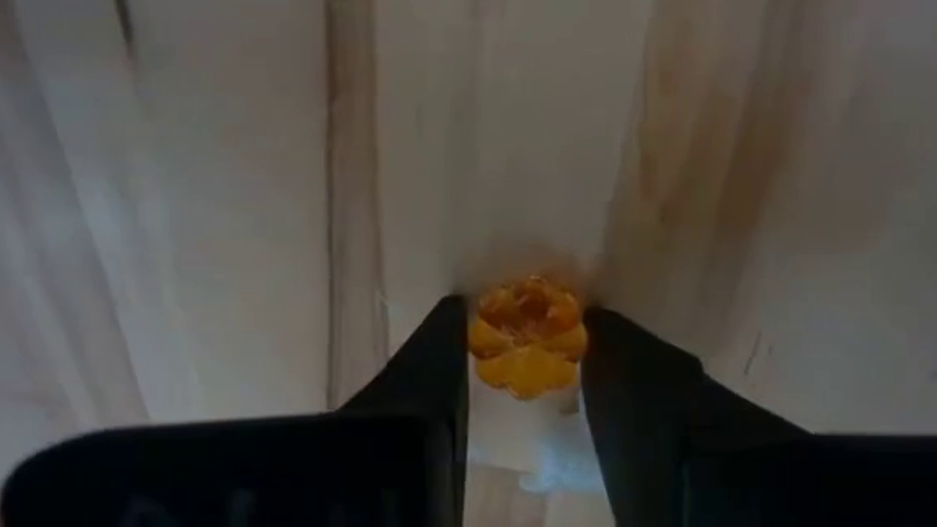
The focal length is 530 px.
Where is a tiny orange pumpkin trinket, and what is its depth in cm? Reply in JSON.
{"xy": [528, 336], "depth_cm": 9.7}
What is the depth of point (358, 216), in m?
0.100
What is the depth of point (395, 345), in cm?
11.3
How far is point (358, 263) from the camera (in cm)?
10.5
